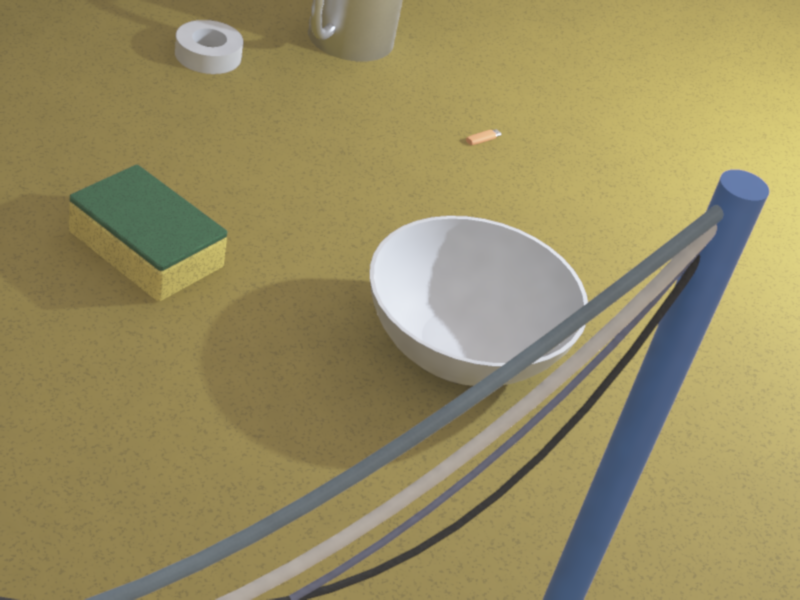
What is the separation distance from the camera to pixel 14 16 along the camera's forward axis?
1.214 meters

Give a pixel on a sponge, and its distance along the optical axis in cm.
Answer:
(147,231), 96.8 cm

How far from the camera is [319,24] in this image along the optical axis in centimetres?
120.9

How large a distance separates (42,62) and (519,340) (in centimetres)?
50.3

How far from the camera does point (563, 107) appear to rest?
126.6cm

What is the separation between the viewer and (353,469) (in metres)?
0.463

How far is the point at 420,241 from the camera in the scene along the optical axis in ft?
3.296

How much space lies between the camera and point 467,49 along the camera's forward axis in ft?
4.313

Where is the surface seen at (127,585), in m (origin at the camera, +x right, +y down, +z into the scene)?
(-0.090, 0.095, 0.437)

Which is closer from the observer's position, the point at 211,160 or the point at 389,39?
the point at 211,160

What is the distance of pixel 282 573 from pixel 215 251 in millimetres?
531

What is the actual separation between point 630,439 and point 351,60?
0.775m

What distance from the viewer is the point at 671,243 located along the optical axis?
475 mm

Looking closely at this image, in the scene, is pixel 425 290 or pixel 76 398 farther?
pixel 425 290

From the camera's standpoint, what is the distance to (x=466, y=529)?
2.823 ft

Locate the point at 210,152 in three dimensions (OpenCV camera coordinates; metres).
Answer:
(-0.160, -0.125, 1.113)

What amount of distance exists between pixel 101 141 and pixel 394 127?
0.262 metres

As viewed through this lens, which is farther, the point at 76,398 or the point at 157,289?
the point at 157,289
